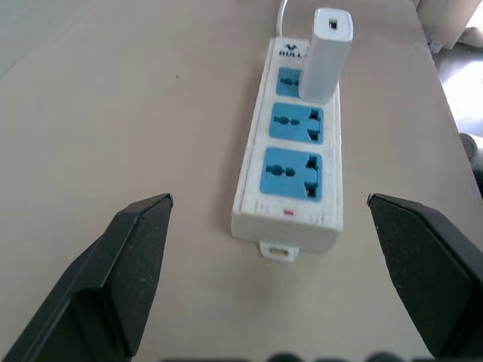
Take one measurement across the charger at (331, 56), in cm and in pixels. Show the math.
True size ≈ 2.2 cm
Endpoints: (308, 51), (345, 60)
Size in pixels = √((345 − 308)² + (60 − 51)²) = 38 px
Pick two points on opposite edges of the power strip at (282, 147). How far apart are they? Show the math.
True size ≈ 5.7 cm
Endpoints: (247, 140), (341, 160)
Size in pixels = √((341 − 247)² + (160 − 140)²) = 96 px
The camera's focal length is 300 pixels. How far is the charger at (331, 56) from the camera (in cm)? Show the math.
Distance = focal length × true size / size in pixels = 300 × 2.2 / 38 = 17.4 cm
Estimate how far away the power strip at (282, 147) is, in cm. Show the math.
Distance = focal length × true size / size in pixels = 300 × 5.7 / 96 = 17.8 cm
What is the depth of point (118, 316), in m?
0.062
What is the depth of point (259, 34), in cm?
31.5
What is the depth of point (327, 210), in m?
0.154
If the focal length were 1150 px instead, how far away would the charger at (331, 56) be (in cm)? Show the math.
Distance = focal length × true size / size in pixels = 1150 × 2.2 / 38 = 66.6 cm
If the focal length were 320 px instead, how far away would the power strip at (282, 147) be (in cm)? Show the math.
Distance = focal length × true size / size in pixels = 320 × 5.7 / 96 = 19.0 cm
